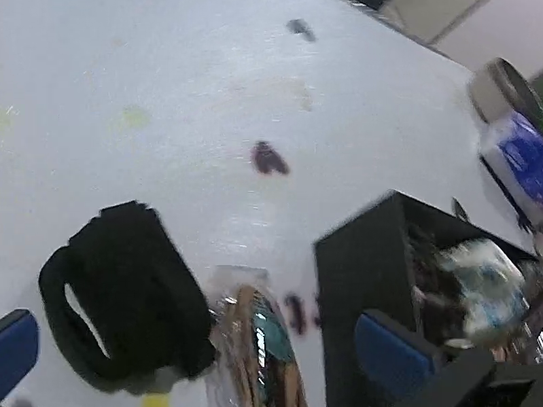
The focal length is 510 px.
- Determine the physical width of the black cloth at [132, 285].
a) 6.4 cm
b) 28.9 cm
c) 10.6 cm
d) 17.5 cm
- a
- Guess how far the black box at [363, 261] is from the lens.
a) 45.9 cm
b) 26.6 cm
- b
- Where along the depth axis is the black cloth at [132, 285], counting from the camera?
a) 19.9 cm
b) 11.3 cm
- a
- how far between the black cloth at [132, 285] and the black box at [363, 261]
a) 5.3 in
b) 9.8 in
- a
